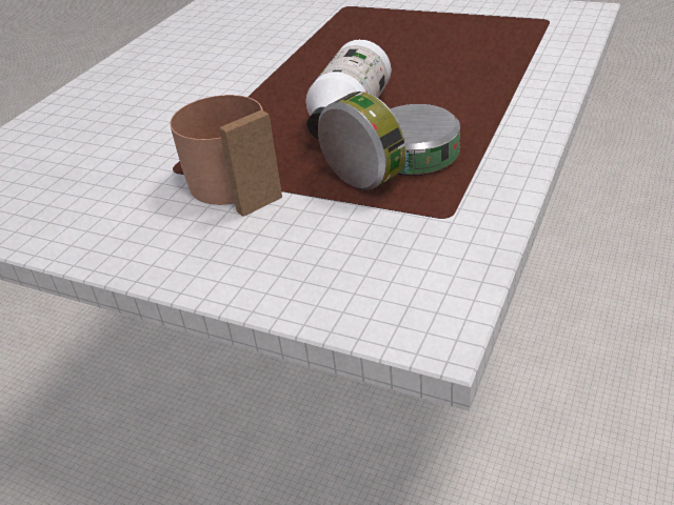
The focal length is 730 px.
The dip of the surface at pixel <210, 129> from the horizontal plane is 88 degrees.
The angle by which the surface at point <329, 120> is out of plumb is 0 degrees.
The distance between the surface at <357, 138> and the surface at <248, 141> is 0.095 m.
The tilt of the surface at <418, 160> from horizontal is 90 degrees.
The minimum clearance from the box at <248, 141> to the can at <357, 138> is 0.050 m.
